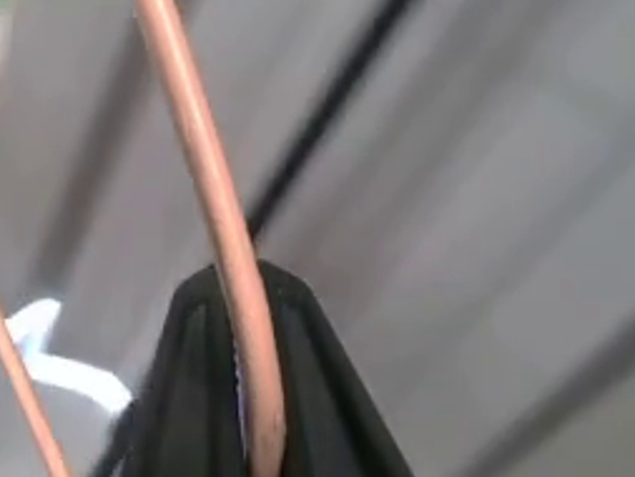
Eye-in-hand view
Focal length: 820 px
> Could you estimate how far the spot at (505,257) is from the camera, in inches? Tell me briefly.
In this image, the depth of the spot at (505,257) is roughly 44.2 in.
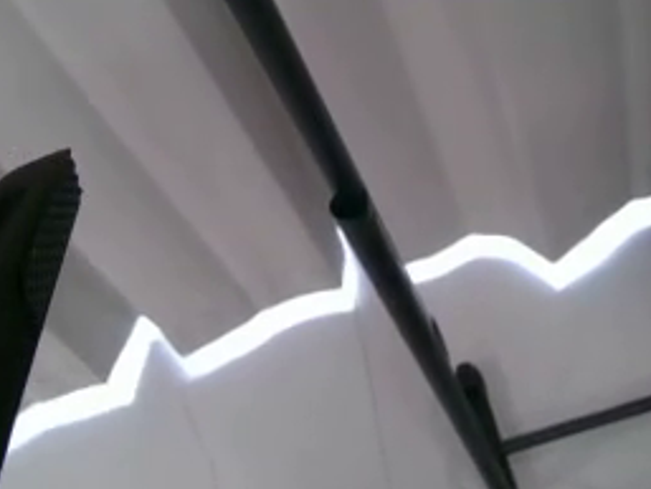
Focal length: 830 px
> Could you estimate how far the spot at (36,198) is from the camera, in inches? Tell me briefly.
In this image, the depth of the spot at (36,198) is roughly 7.5 in.
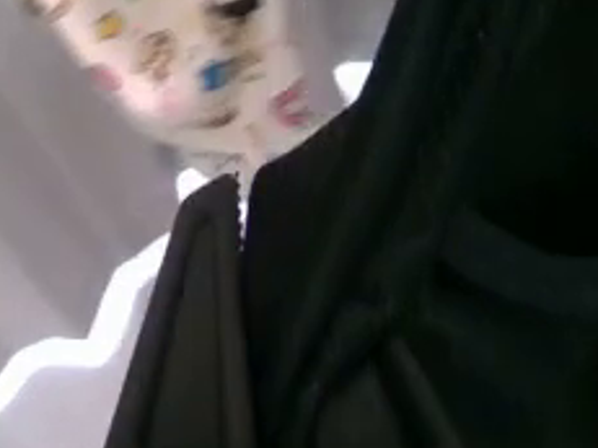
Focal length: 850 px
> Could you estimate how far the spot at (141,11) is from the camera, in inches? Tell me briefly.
In this image, the depth of the spot at (141,11) is roughly 27.9 in.
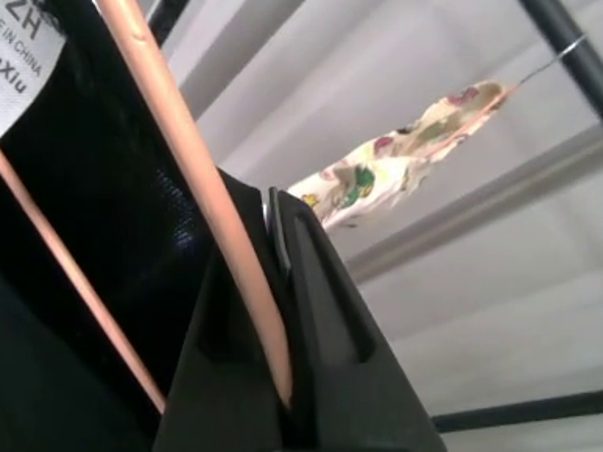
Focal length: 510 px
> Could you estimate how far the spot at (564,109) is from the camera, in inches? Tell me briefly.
In this image, the depth of the spot at (564,109) is roughly 34.2 in.
